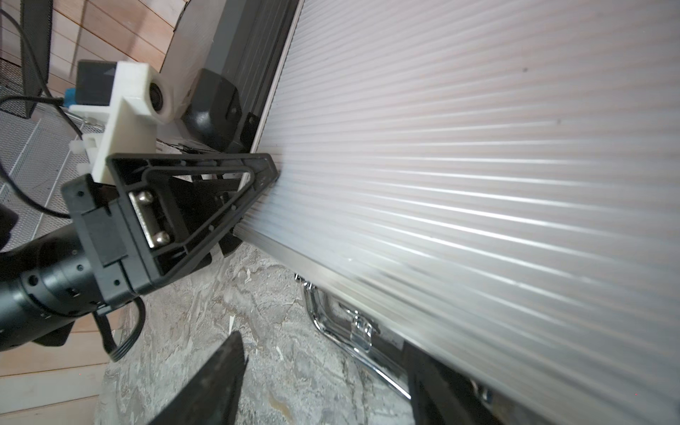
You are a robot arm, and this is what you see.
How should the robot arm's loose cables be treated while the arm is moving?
keep them from snagging or being pulled
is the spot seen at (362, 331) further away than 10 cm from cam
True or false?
true
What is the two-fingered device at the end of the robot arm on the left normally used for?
gripping and holding objects
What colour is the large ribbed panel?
silver-grey
